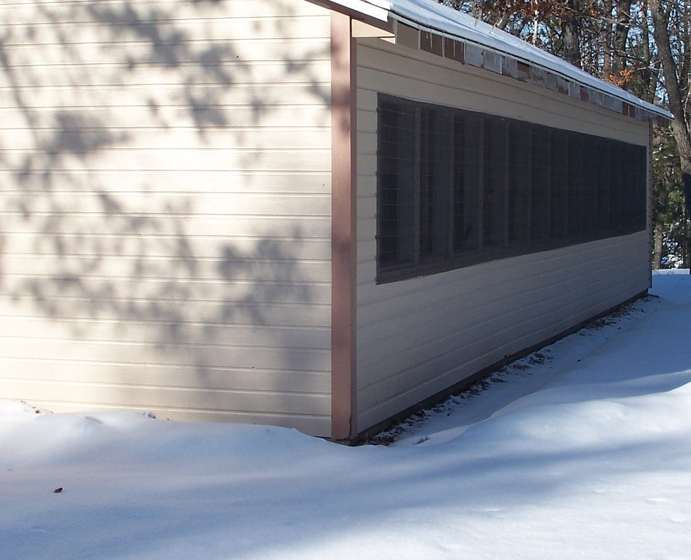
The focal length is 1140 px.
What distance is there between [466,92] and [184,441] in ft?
13.4

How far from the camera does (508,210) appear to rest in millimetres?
10659

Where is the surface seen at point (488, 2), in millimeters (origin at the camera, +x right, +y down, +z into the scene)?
(3148, -6087, 24678)

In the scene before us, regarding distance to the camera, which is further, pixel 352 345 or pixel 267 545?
pixel 352 345

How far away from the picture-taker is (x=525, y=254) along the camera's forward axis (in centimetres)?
1143

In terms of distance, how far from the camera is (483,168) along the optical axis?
9.87 meters

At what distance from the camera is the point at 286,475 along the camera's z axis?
603 cm

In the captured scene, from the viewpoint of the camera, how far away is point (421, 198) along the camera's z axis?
8261 millimetres

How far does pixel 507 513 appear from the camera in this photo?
504cm

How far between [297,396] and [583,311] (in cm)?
810

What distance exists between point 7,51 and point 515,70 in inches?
153

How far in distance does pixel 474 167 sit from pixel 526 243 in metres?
2.05

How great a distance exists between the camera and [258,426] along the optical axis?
6.98 metres

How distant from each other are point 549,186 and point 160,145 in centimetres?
618

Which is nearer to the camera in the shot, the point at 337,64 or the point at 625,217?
the point at 337,64

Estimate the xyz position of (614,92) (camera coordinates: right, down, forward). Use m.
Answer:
(3.30, -2.29, 13.86)

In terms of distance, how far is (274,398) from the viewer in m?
7.11

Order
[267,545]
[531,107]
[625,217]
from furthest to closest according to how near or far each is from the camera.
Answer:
[625,217], [531,107], [267,545]

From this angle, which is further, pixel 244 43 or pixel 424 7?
pixel 424 7

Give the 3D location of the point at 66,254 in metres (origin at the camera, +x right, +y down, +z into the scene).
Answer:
(-1.81, -0.17, 7.41)

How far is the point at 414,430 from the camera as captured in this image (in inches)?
310

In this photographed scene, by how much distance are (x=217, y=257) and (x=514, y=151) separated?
182 inches

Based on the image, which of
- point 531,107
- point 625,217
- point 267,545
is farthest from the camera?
point 625,217
